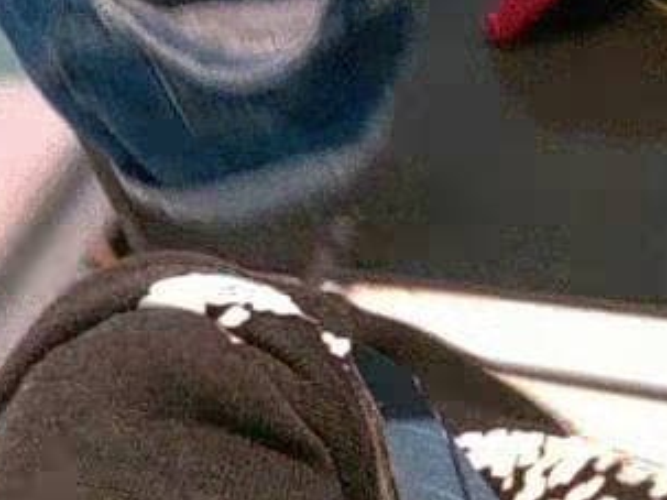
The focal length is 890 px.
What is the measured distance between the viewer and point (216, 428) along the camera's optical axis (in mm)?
78

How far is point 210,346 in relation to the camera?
8.4cm

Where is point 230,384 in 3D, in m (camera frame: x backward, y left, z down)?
(-0.080, 0.009, 0.012)

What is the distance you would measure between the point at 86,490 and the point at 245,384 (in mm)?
17

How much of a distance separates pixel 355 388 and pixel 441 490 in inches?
0.50

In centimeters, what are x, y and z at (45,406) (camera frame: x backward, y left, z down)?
(-8.1, 2.7, 1.5)

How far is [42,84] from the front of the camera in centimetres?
49.4

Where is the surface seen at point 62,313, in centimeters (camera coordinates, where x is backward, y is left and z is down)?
(-10.3, 3.2, 0.8)

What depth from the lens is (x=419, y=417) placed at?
0.091 metres

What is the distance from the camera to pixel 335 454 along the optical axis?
8.1 cm

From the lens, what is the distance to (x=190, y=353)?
0.082 m

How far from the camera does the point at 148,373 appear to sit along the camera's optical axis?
8.1cm

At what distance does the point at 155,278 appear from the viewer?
0.106 m

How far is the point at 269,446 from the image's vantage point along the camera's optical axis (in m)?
0.078
